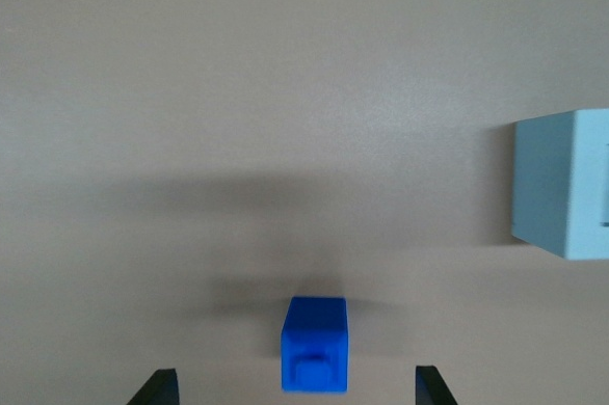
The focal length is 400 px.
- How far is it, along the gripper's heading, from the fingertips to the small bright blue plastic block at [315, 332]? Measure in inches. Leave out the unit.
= 4.4
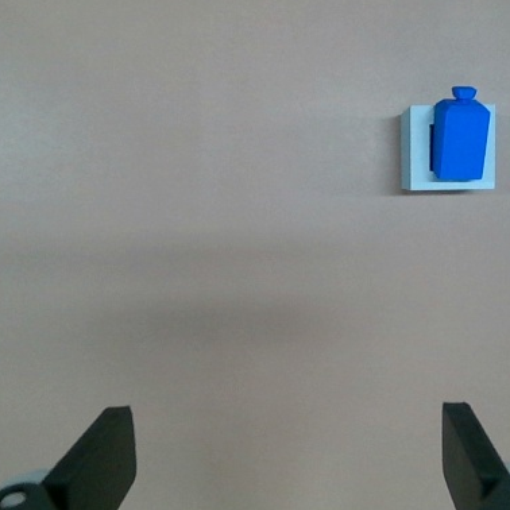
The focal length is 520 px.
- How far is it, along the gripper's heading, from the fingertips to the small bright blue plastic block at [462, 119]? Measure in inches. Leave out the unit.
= 14.6
